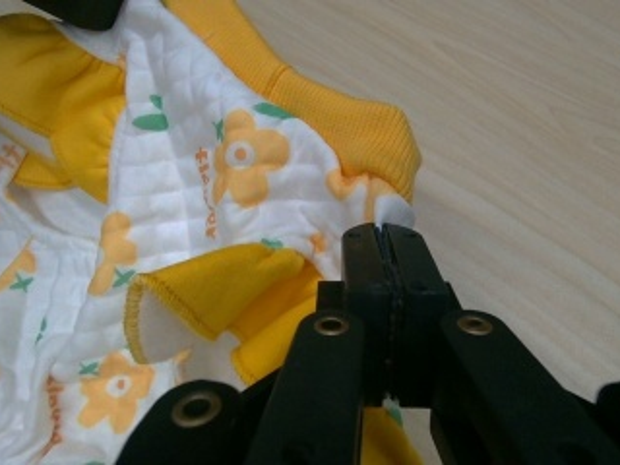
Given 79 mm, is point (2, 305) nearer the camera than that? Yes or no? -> no
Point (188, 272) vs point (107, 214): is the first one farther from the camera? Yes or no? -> no
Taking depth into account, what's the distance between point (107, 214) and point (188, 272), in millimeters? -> About 66 mm.
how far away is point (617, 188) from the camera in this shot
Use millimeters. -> Its depth is about 181 mm.
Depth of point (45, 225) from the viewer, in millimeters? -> Looks like 180 mm.
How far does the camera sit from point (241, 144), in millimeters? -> Estimated at 104 mm.
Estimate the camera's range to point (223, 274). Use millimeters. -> 94 mm from the camera.
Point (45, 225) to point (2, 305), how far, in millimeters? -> 34 mm
